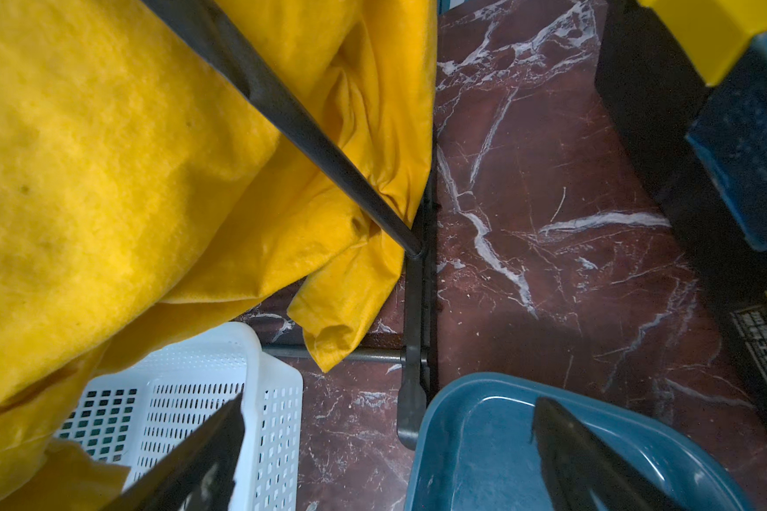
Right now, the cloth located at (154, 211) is 10.6 cm from the gripper tips.
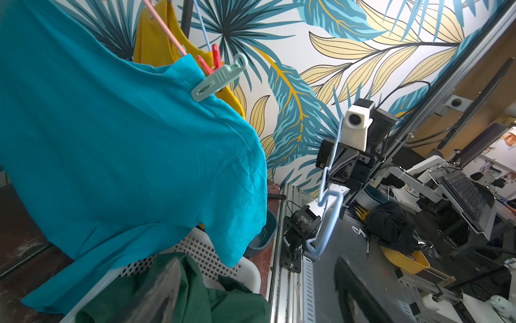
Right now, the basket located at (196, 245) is 38.5 cm from the gripper tips.
